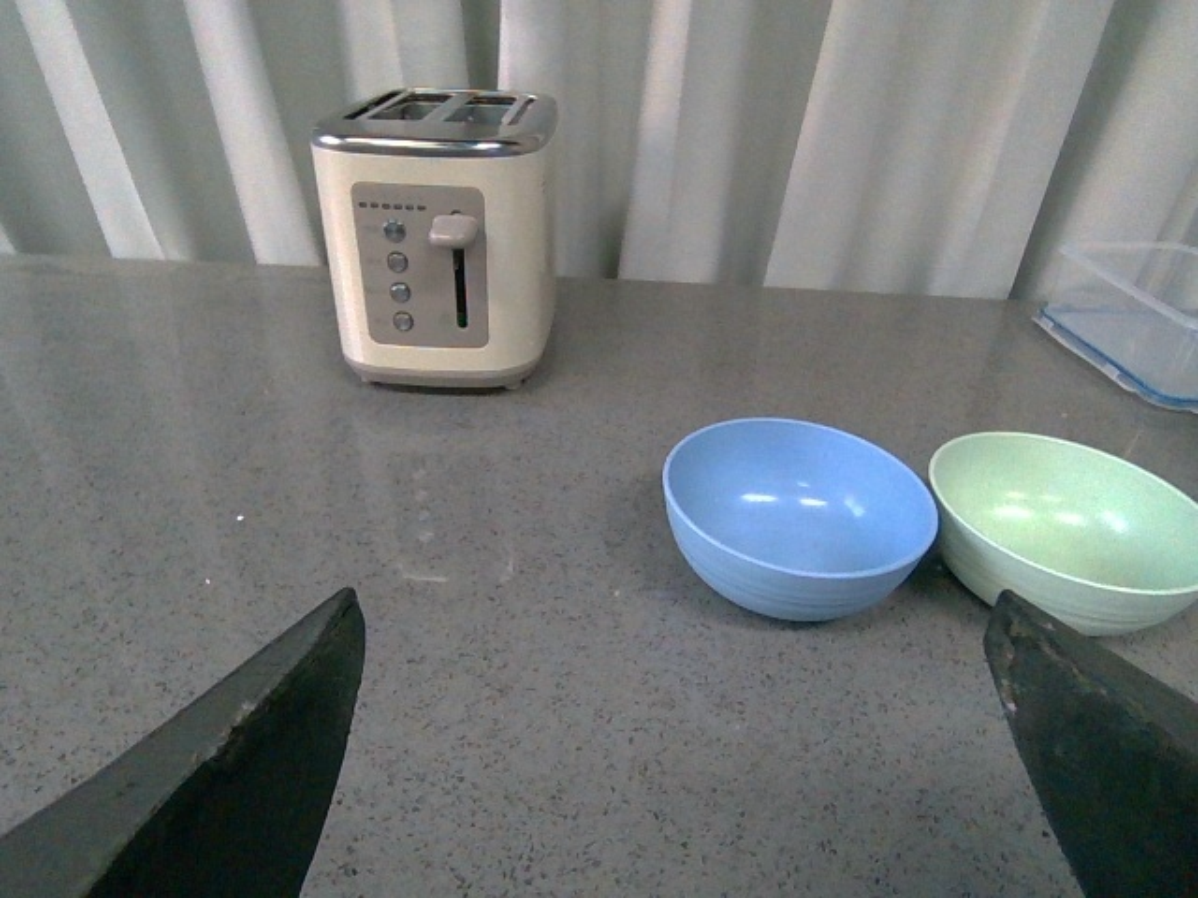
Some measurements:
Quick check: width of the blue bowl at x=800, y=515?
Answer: ~0.127 metres
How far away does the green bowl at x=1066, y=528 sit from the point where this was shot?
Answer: ~0.412 metres
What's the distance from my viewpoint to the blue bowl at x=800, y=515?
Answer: ~0.414 metres
